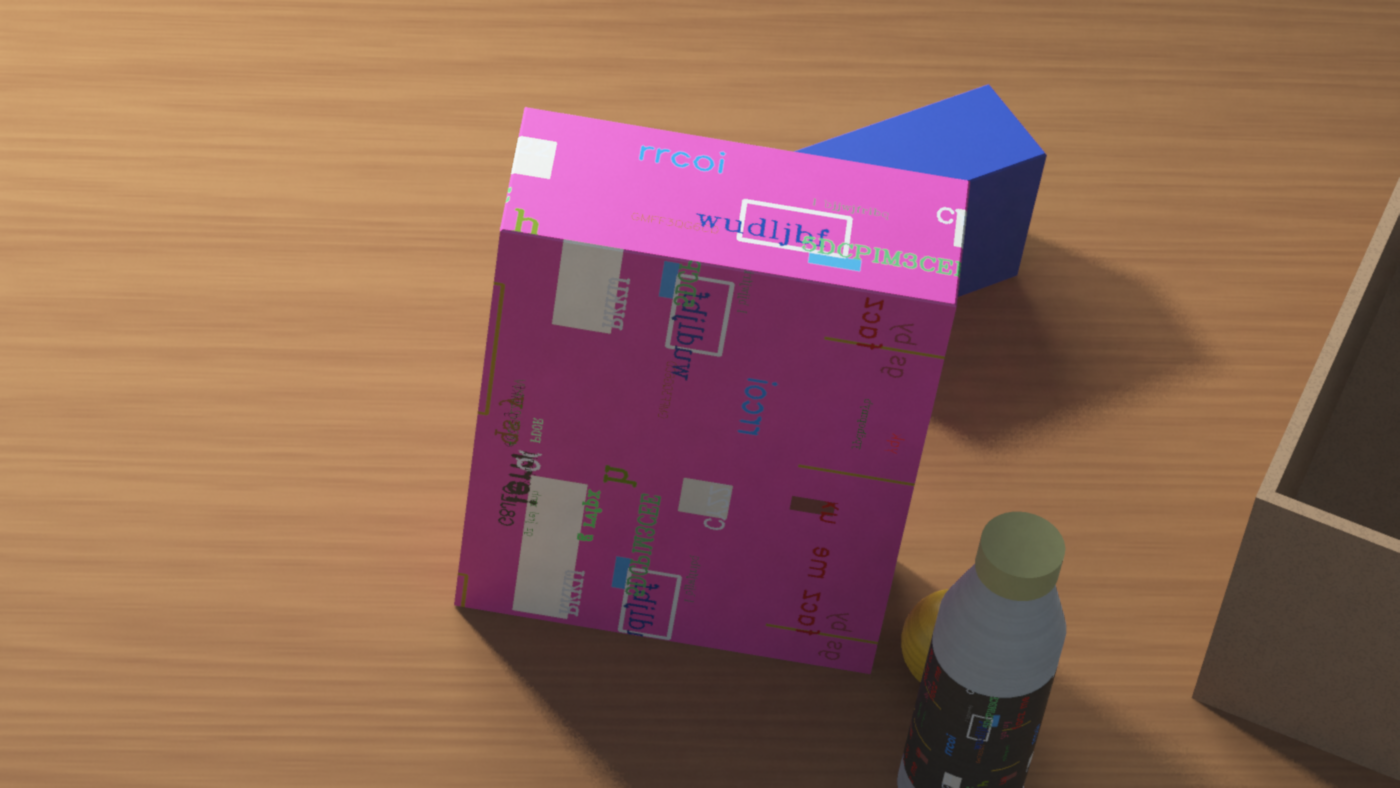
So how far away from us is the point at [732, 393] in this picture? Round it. 1.7 m.
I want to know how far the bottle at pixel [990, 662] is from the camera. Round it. 1.7 m.
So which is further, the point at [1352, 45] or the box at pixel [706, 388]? The point at [1352, 45].
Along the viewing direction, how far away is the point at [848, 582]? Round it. 1.7 m.
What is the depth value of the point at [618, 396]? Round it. 1.7 m.
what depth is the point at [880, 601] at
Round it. 1.7 m.
